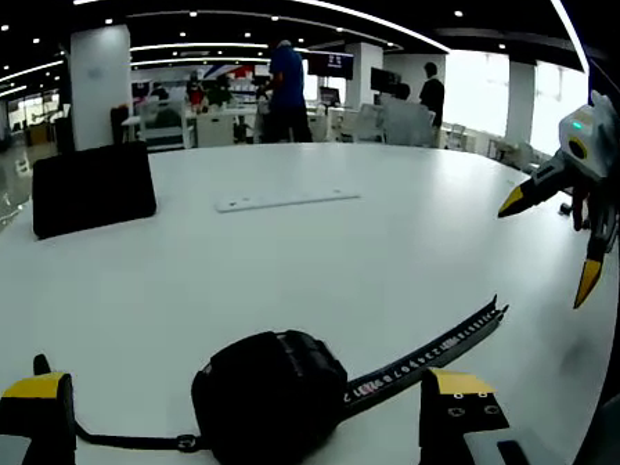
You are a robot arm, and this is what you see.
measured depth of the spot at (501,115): 441.7 centimetres
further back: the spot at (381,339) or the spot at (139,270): the spot at (139,270)
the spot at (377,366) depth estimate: 22.5 centimetres
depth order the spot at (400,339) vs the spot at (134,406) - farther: the spot at (400,339)
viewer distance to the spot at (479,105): 480.0 centimetres
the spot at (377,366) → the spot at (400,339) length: 4.2 centimetres
